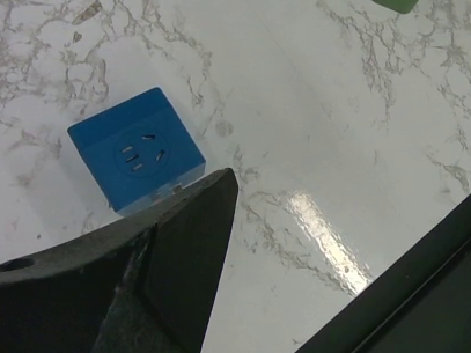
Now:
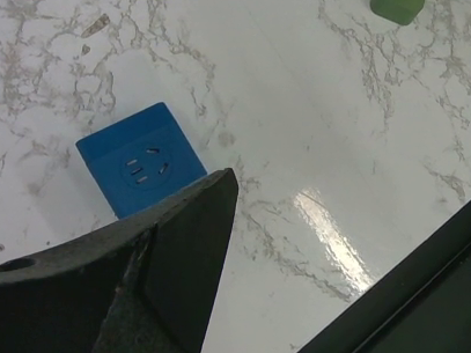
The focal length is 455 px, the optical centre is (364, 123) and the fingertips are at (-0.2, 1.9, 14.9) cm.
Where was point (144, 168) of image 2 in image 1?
[139, 155]
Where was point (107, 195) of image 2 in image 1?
[100, 183]
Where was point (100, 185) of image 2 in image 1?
[93, 173]
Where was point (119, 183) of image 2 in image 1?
[114, 171]
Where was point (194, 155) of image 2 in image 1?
[192, 142]
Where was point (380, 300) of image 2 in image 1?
[384, 292]
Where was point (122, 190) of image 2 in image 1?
[116, 178]
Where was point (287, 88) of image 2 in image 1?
[286, 77]
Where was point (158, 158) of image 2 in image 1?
[154, 145]
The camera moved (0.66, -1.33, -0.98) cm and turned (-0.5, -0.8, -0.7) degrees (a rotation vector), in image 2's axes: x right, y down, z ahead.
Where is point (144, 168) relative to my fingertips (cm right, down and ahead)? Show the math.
In image 1: (139, 155)
Lens distortion: small
Without the rotation = (139, 155) rotated by (0.5, 0.8, 0.7) degrees = (147, 148)
Disparity in y = 148 − 168 = -20 px
Pixels from centre = 148 − 123 = 25 px
Depth = (focal length × move down − pixels from centre × move ahead) / disparity = (455 × (-1.33) − 25 × (-0.98)) / (-20) = (-605.15 − (-24.5)) / (-20) = -580.65 / (-20) = 29.0 cm
Right of the camera ≈ -14.2 cm
Down from the camera ≈ 2.9 cm
Offset = (right, down, depth) − fingertips = (-14.2, 2.9, 29.0) − (-0.2, 1.9, 14.9) = (-14.0, 1.0, 14.1) cm
Between the fingers? no
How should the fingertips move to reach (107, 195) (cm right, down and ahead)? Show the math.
In image 1: (100, 183)
Lens distortion: small
Without the rotation = (100, 183) rotated by (0.5, 0.8, 0.7) degrees = (108, 175)
Disparity in y = 175 − 195 = -20 px
Pixels from centre = 175 − 123 = 52 px
Depth = (focal length × move down − pixels from centre × move ahead) / disparity = (455 × (-1.33) − 52 × (-0.98)) / (-20) = (-605.15 − (-50.96)) / (-20) = -554.19 / (-20) = 27.7 cm
Right of the camera ≈ -15.8 cm
Down from the camera ≈ 4.4 cm
Offset = (right, down, depth) − fingertips = (-15.8, 4.4, 27.7) − (-0.2, 1.9, 14.9) = (-15.6, 2.5, 12.8) cm
Between the fingers? no
